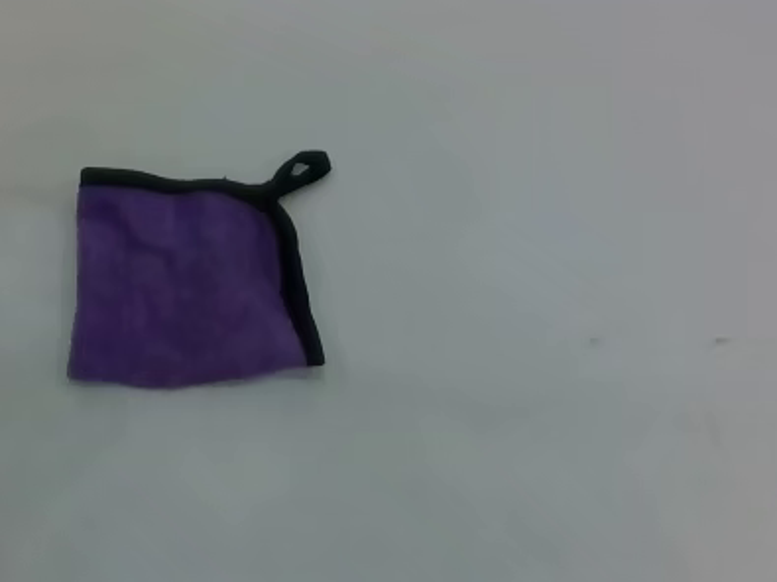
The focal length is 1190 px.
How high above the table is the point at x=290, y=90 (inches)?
0.0 inches

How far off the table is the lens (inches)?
18.6 inches

